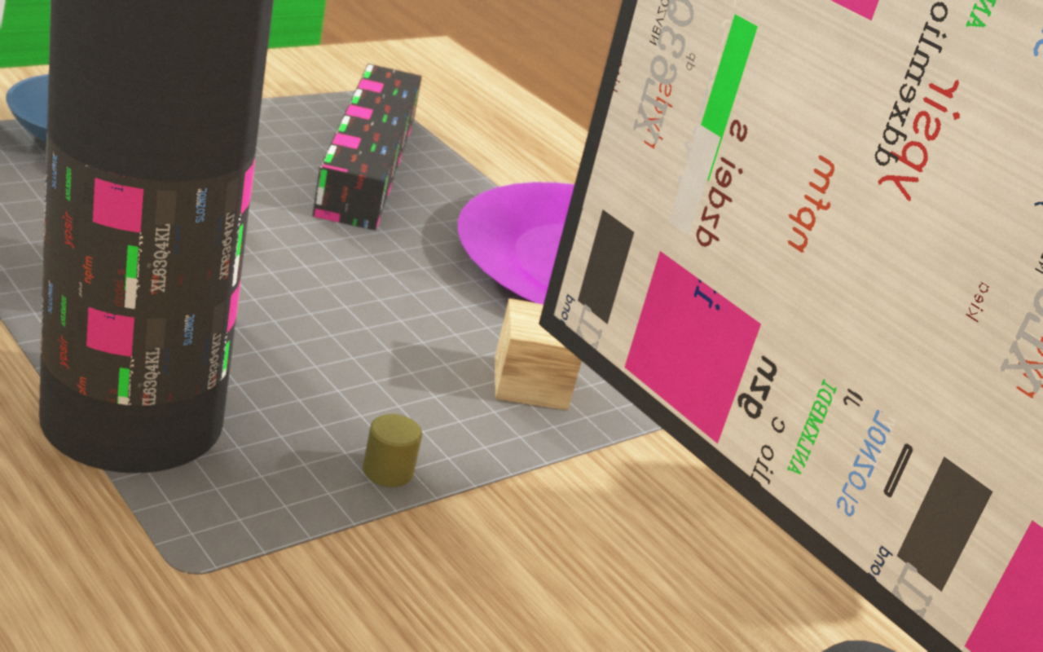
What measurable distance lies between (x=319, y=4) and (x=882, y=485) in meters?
1.012

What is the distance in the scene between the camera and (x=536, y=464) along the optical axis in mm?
699

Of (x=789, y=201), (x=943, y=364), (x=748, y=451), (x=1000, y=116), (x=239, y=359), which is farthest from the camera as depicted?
(x=239, y=359)

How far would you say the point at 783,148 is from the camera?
506 millimetres

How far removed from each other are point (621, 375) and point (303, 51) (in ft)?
1.995

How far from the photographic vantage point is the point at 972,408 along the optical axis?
465 millimetres

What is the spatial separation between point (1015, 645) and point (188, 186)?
1.200 feet

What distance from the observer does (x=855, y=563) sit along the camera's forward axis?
51.9cm

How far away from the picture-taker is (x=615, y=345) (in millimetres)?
600

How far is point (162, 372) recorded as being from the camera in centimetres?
60.0

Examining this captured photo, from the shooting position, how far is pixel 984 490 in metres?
0.468

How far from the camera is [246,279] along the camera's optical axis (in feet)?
2.592

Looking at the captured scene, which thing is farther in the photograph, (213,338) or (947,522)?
(213,338)

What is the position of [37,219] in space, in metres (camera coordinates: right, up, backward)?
(-0.290, 0.064, -0.797)

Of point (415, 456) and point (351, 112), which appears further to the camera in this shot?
point (351, 112)

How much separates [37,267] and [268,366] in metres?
0.151

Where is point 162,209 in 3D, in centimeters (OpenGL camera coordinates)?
(-14.9, 4.9, -55.4)
